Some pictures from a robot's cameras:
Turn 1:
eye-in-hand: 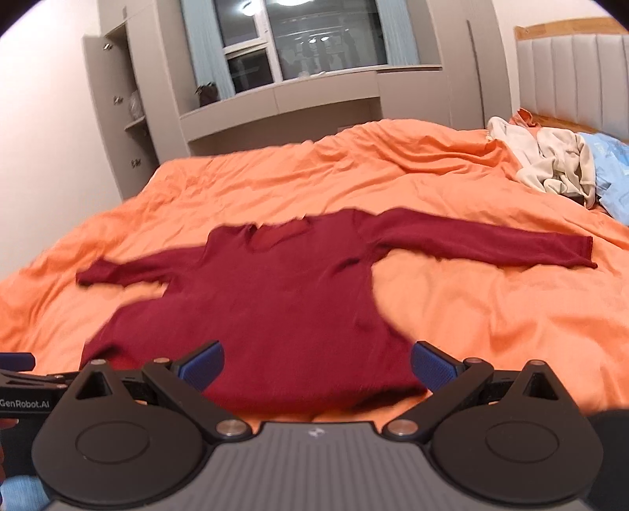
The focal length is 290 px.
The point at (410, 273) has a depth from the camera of 0.401 metres.
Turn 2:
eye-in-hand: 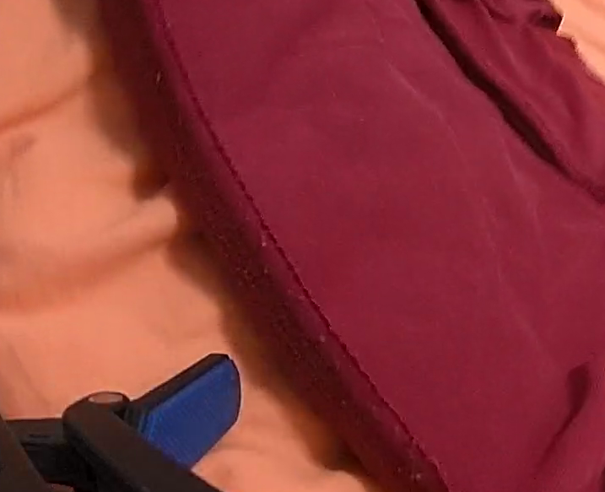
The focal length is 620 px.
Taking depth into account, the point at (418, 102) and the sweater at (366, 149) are 0.044 metres apart.
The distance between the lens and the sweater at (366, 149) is 0.211 metres.
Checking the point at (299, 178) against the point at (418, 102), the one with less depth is the point at (299, 178).
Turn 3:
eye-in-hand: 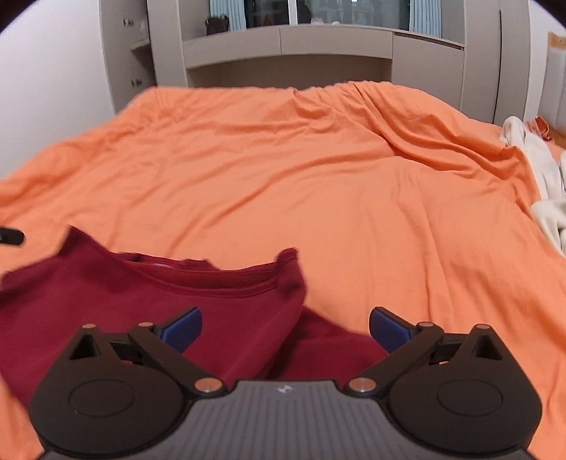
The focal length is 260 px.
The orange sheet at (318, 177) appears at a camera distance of 0.501 metres.
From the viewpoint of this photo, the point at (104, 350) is 0.063 metres away.
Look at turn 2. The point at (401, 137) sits 0.223 metres from the camera.
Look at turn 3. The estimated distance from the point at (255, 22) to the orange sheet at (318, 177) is 2.174 metres.
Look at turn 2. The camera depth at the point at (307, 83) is 0.211 metres.
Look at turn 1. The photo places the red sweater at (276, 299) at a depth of 0.388 metres.
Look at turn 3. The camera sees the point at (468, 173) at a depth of 0.480 metres.
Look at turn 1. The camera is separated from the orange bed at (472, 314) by 0.267 metres.
